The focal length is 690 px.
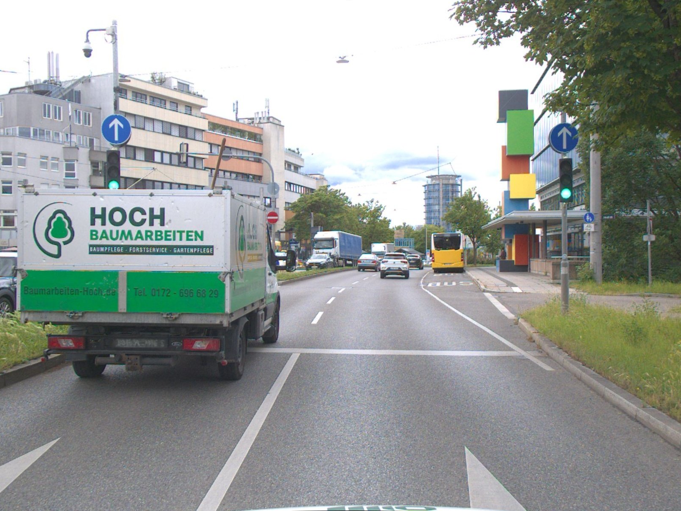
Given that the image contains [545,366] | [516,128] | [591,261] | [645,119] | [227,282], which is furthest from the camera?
[516,128]

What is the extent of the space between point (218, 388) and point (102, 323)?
1567 millimetres

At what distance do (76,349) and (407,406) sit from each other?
329cm

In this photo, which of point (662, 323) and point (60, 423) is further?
point (662, 323)

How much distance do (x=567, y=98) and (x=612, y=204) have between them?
21776mm

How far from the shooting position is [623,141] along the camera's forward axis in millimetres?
9217

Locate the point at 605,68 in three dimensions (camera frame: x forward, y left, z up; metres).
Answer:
(8.11, -3.14, 2.11)

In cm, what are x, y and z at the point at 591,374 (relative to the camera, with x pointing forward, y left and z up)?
(826, -303, -136)

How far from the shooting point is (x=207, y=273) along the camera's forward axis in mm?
6236

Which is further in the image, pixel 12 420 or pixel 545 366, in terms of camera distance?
pixel 545 366

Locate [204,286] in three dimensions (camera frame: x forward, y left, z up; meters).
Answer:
(6.26, 1.24, -0.27)

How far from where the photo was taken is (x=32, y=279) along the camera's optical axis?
6272 millimetres

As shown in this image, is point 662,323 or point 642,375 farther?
point 662,323

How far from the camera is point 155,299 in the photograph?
20.4 feet

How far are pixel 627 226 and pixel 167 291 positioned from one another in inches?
1107

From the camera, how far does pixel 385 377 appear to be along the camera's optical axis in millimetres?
8532

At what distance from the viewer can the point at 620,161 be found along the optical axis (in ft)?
91.6

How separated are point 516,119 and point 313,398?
43.1 meters

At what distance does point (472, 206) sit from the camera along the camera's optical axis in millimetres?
72728

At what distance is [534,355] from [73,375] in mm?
6458

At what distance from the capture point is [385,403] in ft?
23.5

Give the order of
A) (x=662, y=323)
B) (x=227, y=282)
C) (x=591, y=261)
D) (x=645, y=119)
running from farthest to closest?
(x=591, y=261)
(x=662, y=323)
(x=645, y=119)
(x=227, y=282)

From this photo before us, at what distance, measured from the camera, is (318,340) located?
12.0 metres
